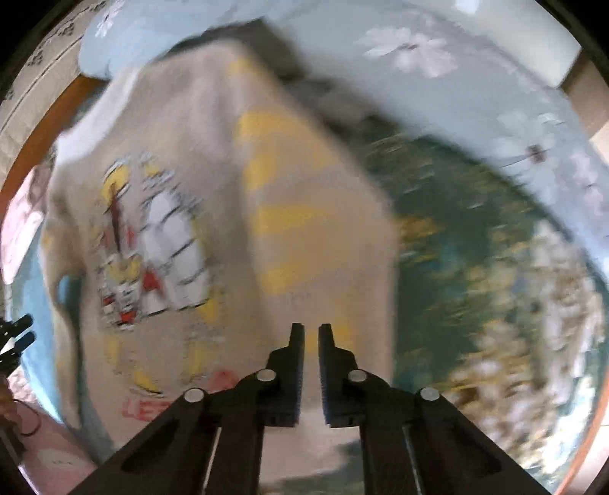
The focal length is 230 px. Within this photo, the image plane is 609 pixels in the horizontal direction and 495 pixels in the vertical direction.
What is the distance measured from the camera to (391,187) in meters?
0.208

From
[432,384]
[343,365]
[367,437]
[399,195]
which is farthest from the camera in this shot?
[399,195]

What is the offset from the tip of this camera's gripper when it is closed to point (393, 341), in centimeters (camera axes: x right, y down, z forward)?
(6.6, 2.5, 4.2)

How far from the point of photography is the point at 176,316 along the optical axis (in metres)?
0.171

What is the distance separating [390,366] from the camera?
0.166 metres

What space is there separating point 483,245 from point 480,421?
0.592 feet

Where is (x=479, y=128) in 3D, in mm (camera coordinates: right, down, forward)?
(221, -177, 203)

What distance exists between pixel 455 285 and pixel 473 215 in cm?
8.4

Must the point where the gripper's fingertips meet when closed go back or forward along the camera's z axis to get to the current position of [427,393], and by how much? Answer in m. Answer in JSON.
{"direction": "back", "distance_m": 0.067}

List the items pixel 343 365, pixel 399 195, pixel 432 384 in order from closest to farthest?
pixel 343 365 < pixel 432 384 < pixel 399 195

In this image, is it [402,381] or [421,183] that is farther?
[421,183]

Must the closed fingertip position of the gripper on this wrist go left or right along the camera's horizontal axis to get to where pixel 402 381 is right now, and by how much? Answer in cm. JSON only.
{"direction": "right", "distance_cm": 7.5}

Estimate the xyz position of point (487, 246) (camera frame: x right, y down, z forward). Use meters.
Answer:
(0.183, -0.018, 0.188)

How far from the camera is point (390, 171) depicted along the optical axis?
0.213 metres

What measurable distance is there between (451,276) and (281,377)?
0.577 ft

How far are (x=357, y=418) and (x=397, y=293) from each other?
0.441 ft

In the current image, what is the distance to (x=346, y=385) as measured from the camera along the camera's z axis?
0.237ft

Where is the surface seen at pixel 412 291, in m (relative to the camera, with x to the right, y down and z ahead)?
(0.087, 0.022, 0.181)

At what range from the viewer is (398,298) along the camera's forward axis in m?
0.180

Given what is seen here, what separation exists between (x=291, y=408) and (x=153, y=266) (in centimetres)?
17.7

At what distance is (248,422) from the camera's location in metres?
0.055

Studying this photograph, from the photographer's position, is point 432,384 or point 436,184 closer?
point 432,384

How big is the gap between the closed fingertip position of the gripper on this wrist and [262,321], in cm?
5.2

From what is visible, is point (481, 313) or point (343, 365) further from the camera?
point (481, 313)

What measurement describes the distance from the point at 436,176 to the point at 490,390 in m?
0.229

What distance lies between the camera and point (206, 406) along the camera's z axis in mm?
61

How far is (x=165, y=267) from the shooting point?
0.568 ft
